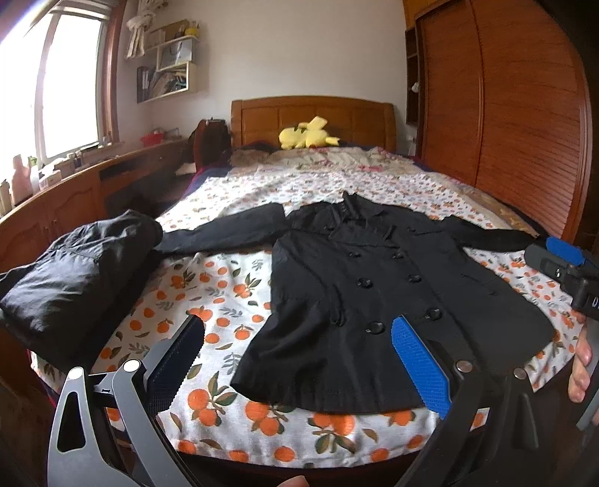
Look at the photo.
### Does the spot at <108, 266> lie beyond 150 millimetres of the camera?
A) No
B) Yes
B

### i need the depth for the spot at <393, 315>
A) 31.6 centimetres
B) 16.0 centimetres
A

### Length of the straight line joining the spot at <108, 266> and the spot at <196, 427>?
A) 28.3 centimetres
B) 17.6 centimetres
A

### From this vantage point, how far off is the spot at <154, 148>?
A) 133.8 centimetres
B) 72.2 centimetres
A

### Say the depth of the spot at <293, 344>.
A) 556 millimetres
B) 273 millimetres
B

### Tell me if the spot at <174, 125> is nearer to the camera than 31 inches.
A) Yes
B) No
B

